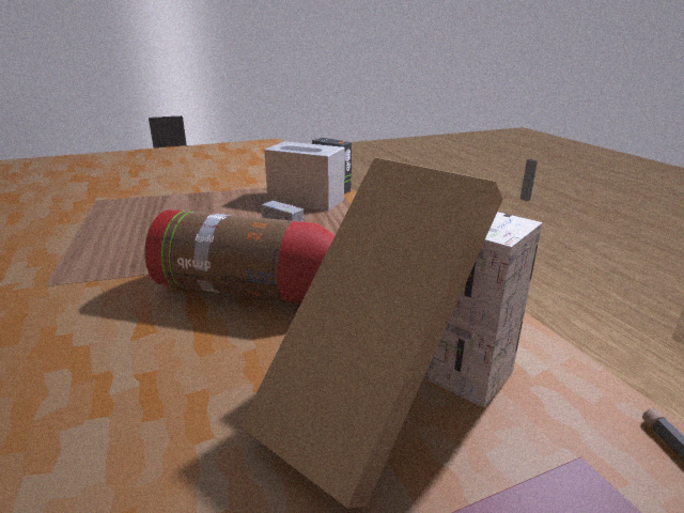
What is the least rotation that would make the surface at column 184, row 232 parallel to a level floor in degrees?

roughly 38°

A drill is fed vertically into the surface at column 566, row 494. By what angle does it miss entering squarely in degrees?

roughly 0°

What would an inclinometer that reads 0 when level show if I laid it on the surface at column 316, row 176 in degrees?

roughly 90°

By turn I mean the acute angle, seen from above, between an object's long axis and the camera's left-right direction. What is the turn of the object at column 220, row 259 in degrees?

roughly 14°

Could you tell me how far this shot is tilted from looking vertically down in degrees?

roughly 64°

